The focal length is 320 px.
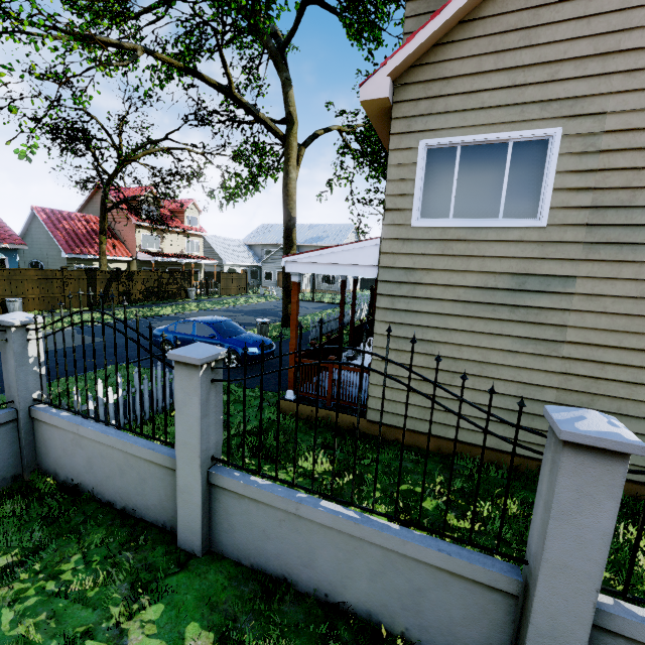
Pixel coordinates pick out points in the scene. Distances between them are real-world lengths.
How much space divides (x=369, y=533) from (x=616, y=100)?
6.30 metres

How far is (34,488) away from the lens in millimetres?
4672

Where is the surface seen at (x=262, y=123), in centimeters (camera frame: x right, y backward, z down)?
(-302, -1627, -1004)

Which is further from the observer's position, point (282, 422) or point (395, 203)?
point (282, 422)

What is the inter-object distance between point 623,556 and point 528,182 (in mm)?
5098

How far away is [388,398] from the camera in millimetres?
6195

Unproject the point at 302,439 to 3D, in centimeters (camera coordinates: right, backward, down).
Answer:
(-38, -620, 226)

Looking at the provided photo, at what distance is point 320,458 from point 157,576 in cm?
284

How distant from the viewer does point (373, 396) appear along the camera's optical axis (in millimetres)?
6320

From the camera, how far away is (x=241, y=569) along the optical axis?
3482mm

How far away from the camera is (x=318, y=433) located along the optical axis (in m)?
6.46

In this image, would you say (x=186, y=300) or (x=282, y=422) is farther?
(x=186, y=300)

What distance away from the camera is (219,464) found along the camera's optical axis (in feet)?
12.2

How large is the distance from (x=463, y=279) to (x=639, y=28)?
3809 mm

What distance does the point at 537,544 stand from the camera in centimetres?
238

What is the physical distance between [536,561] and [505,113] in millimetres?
5687

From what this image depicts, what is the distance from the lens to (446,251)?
5.46 m

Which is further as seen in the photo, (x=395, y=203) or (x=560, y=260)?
(x=395, y=203)

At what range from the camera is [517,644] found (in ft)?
8.38

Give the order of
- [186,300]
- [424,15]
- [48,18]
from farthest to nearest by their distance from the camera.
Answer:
[186,300] > [48,18] > [424,15]

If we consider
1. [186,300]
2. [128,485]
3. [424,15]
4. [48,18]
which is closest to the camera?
[128,485]

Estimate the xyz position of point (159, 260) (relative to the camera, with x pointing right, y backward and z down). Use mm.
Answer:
(-13997, -27734, -5330)

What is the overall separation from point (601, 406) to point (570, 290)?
1840 mm
